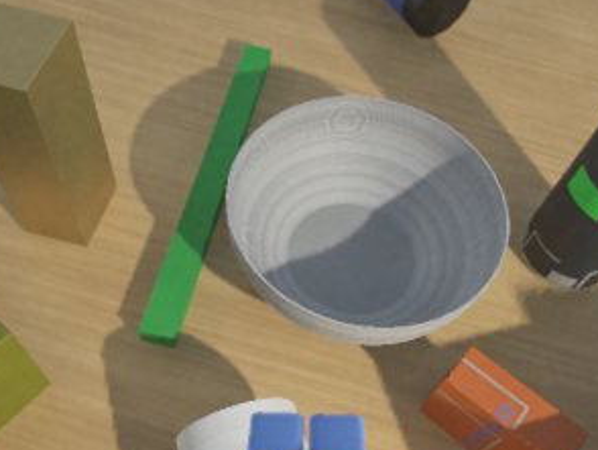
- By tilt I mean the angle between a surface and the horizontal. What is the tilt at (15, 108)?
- 90°
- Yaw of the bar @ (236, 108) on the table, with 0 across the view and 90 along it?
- 78°
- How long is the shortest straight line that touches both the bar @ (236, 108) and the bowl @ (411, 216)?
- 2.0 centimeters
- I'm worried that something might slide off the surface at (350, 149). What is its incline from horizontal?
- 55°
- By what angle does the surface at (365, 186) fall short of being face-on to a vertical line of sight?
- 35°
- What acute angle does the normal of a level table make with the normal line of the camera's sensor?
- 34°
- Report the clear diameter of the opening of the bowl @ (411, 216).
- 14.0 centimeters
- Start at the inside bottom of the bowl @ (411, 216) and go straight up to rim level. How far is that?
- 5.4 centimeters
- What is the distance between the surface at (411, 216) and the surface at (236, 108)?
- 13.0 centimeters
